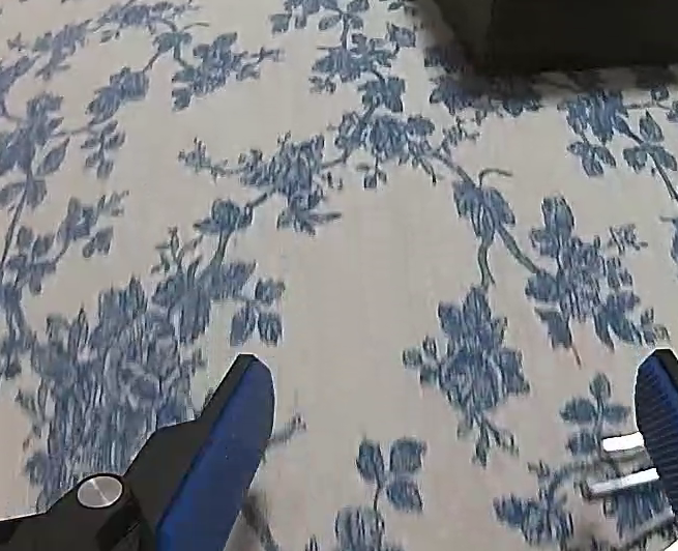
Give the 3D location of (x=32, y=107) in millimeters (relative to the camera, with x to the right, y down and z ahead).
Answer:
(-134, -67, 245)

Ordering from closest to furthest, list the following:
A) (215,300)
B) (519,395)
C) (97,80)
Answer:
(519,395) < (215,300) < (97,80)

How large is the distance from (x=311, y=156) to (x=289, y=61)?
0.06 meters

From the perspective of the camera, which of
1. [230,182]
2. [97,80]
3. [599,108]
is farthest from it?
[97,80]

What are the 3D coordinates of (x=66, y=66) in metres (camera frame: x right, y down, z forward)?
(-0.128, -0.090, 0.263)

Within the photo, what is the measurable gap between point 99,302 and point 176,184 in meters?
0.05

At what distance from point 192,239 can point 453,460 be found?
103mm

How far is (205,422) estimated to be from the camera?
102 mm

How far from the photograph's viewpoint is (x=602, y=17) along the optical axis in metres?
0.23

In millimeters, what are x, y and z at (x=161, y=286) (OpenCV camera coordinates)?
(-53, 4, 184)

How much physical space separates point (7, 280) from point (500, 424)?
154 millimetres

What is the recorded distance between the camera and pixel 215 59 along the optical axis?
0.853ft

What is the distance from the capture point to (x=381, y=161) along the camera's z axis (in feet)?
0.71

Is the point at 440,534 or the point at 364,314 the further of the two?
the point at 364,314

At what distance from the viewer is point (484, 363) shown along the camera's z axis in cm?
16.4

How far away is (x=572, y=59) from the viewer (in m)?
0.24

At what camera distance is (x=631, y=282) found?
178 mm

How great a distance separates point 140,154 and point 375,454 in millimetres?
138

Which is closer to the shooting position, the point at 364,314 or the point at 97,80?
the point at 364,314

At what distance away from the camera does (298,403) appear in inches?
6.29

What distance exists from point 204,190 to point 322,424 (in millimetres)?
93

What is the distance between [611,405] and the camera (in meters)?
0.15

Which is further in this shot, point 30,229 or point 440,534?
point 30,229
